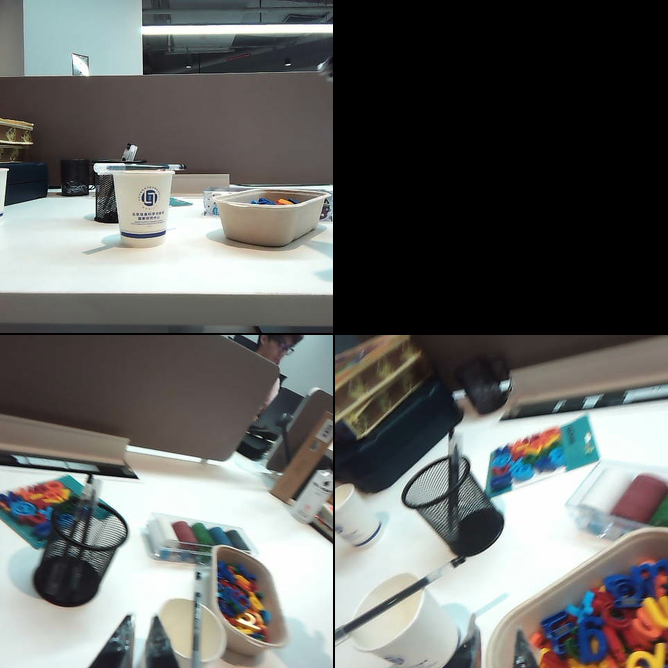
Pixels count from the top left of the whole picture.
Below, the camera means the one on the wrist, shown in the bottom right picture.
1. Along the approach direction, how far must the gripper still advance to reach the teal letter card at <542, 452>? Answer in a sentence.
The forward distance from the fingertips along the tool axis to the teal letter card at <542, 452> is 41.4 cm.
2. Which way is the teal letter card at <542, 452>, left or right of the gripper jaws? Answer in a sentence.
To grasp the teal letter card at <542, 452>, the jaws have to slide right.
